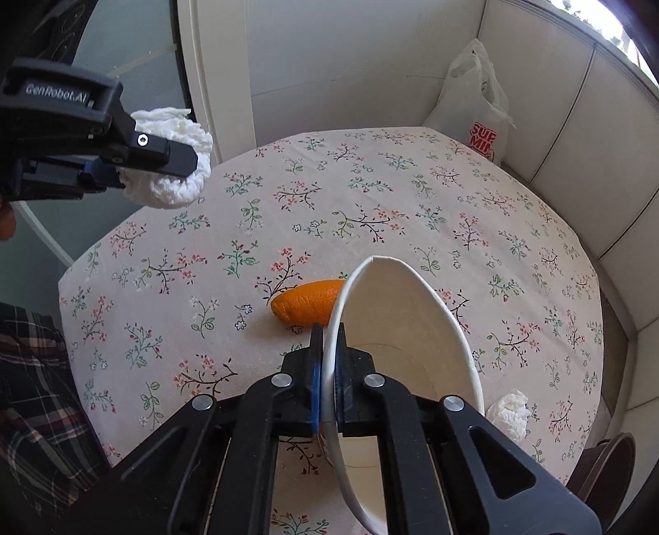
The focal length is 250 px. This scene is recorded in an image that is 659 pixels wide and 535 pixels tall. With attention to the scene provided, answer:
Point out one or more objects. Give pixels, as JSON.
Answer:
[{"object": "plaid sleeve", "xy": [37, 391]}]

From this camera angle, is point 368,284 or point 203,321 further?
point 203,321

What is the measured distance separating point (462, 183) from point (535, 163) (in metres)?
0.64

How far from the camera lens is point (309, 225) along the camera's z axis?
0.838 ft

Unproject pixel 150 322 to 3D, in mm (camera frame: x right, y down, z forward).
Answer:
(-164, 49, 188)

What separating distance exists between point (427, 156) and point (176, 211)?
1.184ft

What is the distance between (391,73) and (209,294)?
0.64 metres

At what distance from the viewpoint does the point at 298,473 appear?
137mm

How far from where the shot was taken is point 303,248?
0.786 ft

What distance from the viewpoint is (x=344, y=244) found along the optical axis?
245 mm

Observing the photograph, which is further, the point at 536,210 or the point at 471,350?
the point at 536,210

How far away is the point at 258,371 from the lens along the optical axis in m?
0.18

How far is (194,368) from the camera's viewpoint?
172mm

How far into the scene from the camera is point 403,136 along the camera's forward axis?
0.38 meters

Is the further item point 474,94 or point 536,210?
point 474,94

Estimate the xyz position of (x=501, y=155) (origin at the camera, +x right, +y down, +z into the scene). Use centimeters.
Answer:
(58.8, -38.5, 65.7)

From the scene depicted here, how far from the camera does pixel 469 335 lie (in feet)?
0.66

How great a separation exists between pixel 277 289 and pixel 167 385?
0.424 ft
